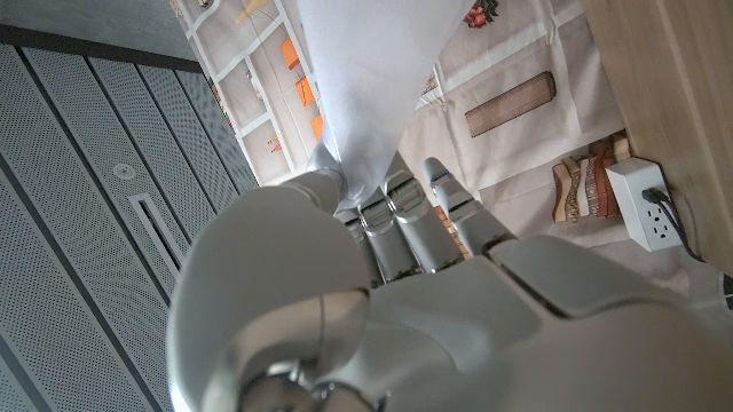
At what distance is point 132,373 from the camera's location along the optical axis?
93.0cm

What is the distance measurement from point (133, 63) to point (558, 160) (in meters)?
1.883

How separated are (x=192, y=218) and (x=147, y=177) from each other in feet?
0.816

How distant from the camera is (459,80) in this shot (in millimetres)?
539

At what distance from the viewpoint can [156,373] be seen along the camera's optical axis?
0.981 meters

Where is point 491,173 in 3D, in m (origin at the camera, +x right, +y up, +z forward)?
(0.285, 0.079, 0.555)

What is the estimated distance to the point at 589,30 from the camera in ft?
1.464

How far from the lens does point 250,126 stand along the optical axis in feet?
2.589

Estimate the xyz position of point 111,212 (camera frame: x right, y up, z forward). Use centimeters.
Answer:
(-101.7, 0.1, 103.8)

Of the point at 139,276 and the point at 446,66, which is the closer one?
the point at 446,66

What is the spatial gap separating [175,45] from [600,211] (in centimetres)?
202.3

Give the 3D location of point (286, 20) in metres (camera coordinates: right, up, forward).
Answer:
(-0.193, 0.461, 0.662)

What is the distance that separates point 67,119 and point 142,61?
1.734 ft

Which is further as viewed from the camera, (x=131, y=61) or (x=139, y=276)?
(x=131, y=61)

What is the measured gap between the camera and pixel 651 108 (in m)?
0.376

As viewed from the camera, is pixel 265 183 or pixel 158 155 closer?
pixel 265 183

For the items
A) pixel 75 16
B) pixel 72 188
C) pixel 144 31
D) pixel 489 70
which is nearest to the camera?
pixel 489 70

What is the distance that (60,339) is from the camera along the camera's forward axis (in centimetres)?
82.4

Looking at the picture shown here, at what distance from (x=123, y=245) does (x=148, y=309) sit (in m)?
0.260

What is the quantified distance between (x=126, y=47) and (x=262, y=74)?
117.7 centimetres

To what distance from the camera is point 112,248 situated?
100.5 cm

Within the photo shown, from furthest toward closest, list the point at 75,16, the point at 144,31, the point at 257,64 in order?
the point at 144,31 > the point at 75,16 > the point at 257,64

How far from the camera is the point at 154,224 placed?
1.145 metres
